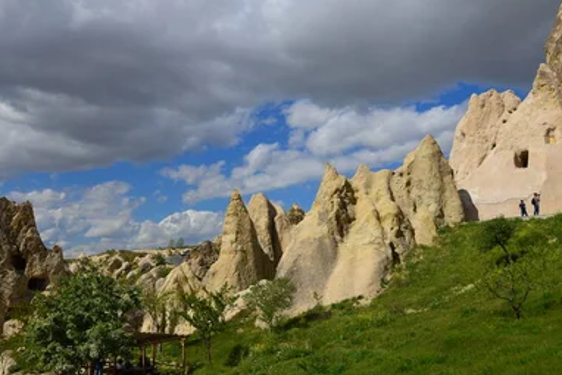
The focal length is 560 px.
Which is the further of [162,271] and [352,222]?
[162,271]

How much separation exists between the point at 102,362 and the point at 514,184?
30.9 metres

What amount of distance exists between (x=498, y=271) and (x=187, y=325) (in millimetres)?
25041

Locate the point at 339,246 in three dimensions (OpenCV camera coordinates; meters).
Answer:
(3.97, 4.00, 38.13)

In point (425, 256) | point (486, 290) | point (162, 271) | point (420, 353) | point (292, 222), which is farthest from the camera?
point (162, 271)

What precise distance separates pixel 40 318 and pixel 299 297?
15.3 m

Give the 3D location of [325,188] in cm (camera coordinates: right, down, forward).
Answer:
(328, 10, 4063)

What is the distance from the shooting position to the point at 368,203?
39415 millimetres

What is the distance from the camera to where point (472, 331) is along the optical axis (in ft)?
62.5

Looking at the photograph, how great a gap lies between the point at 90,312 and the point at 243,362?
754 cm

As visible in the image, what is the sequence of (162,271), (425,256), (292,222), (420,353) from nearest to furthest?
1. (420,353)
2. (425,256)
3. (292,222)
4. (162,271)

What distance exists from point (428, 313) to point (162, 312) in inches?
837

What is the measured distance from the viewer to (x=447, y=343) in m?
18.5

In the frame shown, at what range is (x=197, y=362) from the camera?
31.9m

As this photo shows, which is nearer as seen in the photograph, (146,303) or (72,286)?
(72,286)

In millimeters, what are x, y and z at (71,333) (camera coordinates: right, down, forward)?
(-9484, 6592, 25808)

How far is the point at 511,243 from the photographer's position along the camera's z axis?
1181 inches

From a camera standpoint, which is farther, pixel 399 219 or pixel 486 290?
pixel 399 219

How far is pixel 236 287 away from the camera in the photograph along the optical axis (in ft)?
138

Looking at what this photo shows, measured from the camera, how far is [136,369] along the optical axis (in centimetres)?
2857

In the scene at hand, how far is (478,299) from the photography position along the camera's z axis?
80.6ft

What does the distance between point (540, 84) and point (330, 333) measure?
30.4m

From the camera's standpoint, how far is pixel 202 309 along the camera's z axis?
30.3 metres
